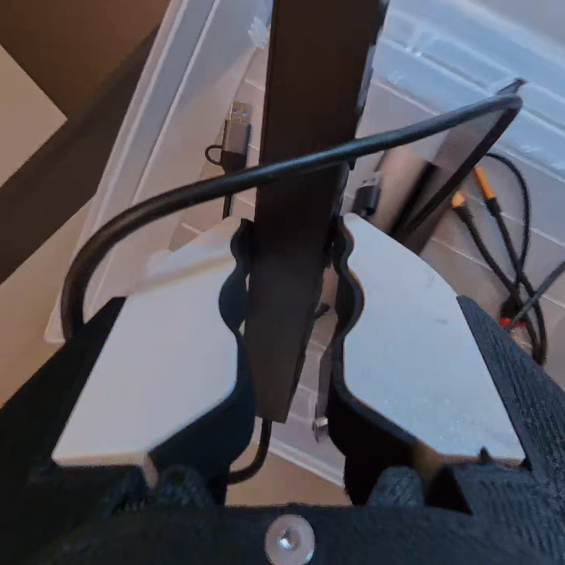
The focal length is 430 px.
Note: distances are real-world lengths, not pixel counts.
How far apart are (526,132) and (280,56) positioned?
195 mm

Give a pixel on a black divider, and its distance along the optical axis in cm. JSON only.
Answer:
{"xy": [460, 161], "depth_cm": 22.6}

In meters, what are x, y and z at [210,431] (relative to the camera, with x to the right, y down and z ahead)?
(-0.011, 0.024, 0.071)

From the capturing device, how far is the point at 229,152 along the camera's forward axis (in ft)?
0.88

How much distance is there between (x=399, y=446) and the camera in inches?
2.64

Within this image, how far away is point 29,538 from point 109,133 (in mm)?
274

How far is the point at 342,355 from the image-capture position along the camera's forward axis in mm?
80

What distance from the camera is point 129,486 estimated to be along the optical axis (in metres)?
0.06

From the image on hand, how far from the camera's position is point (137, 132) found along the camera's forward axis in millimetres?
182

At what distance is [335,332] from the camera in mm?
298

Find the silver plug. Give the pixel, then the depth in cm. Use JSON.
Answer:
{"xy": [237, 128], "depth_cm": 26.6}

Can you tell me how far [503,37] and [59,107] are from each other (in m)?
0.27

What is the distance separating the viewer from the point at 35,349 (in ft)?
1.09

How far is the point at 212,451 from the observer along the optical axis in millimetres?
74

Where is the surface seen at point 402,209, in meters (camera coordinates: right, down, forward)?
(0.076, -0.047, 0.261)

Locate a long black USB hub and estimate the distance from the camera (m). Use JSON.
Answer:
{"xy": [311, 101], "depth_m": 0.097}
